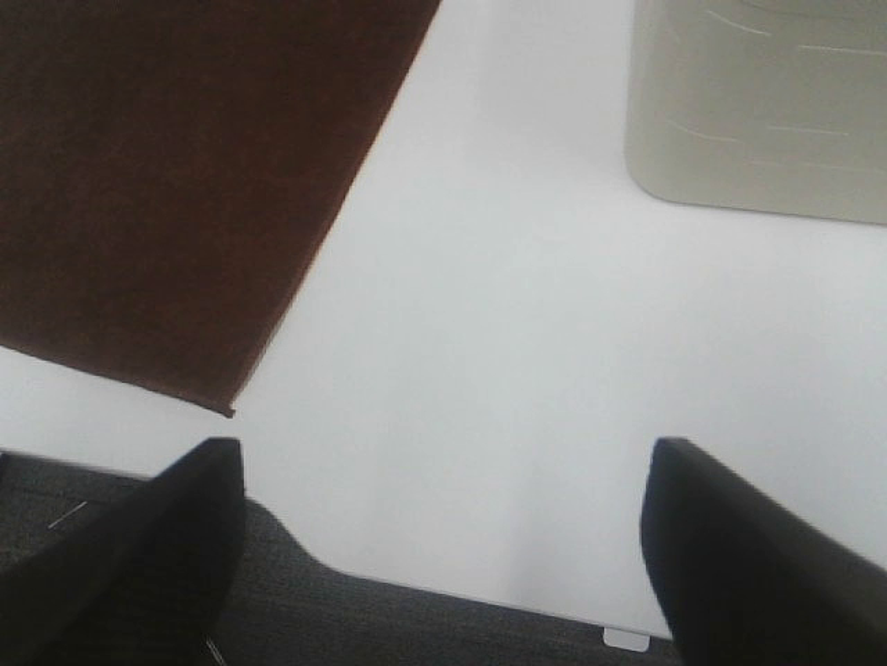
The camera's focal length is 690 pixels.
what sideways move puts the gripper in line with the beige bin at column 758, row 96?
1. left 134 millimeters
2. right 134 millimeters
2
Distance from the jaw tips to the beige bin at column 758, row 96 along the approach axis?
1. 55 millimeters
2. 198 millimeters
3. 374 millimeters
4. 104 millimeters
2
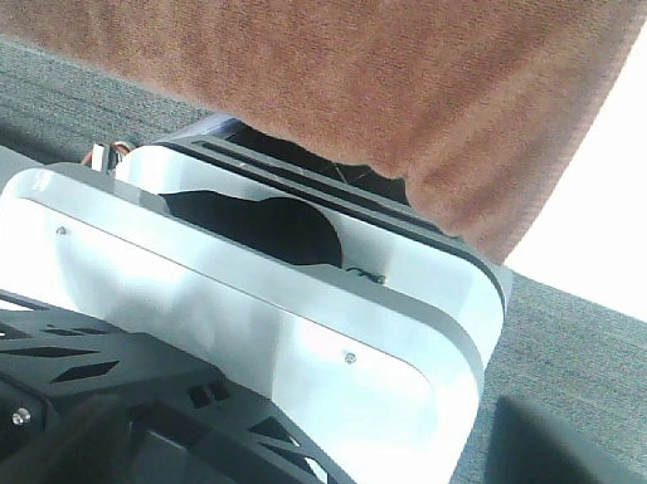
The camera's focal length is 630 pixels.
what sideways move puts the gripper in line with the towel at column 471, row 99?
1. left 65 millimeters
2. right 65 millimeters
2
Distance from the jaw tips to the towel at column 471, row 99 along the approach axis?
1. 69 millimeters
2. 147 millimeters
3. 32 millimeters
2
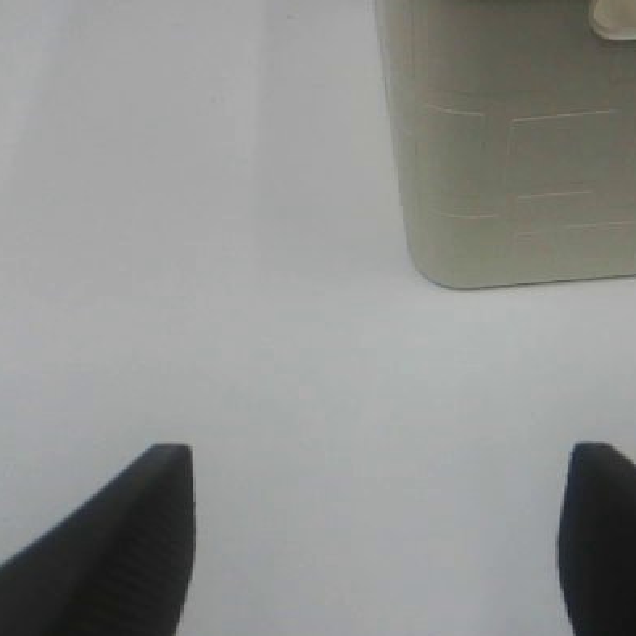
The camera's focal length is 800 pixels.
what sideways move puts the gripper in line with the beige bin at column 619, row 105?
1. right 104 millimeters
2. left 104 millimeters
1
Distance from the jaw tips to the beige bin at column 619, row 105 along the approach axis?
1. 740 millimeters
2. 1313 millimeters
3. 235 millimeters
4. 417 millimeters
3
